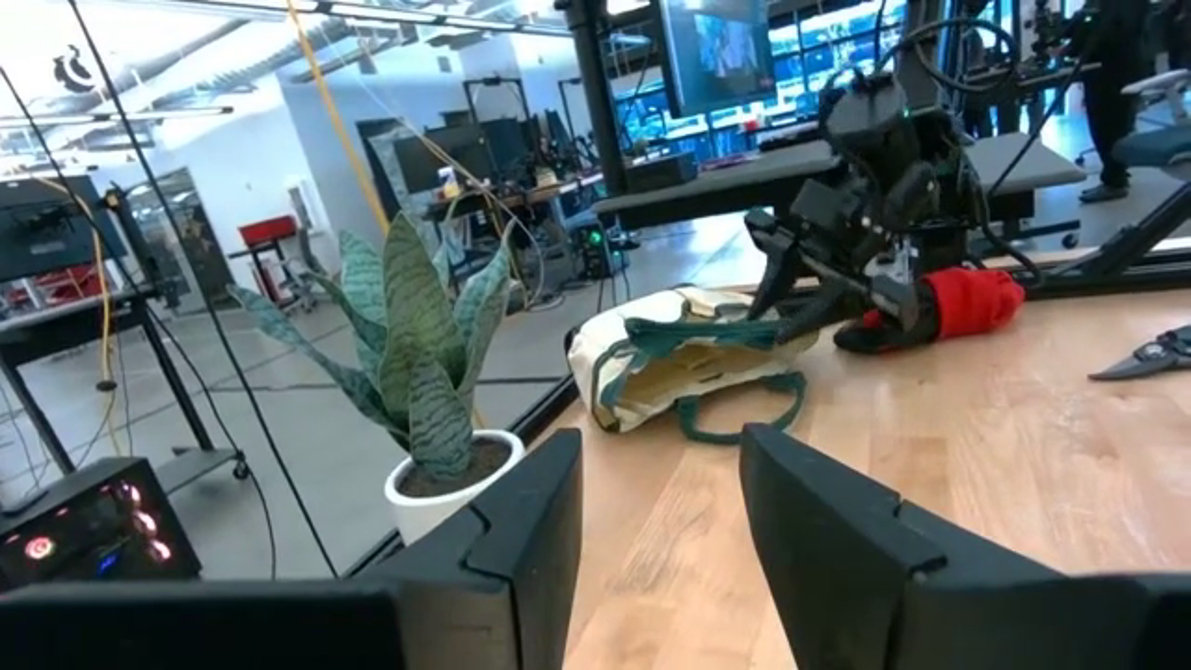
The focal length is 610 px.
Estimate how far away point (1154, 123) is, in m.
3.129
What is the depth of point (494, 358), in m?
3.723
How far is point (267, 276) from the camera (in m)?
5.420
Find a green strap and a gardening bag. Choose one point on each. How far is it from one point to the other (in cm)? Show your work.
Green strap: pixel (784, 382), depth ≈ 56.1 cm
Gardening bag: pixel (672, 347), depth ≈ 52.5 cm
Gap in the image plane ≈ 11.3 cm
Depth gap = 56.1 − 52.5 = 3.6 cm
Total distance = √(gap in the image plane² + depth gap²) = √(11.3² + 3.6²) = 11.9 cm
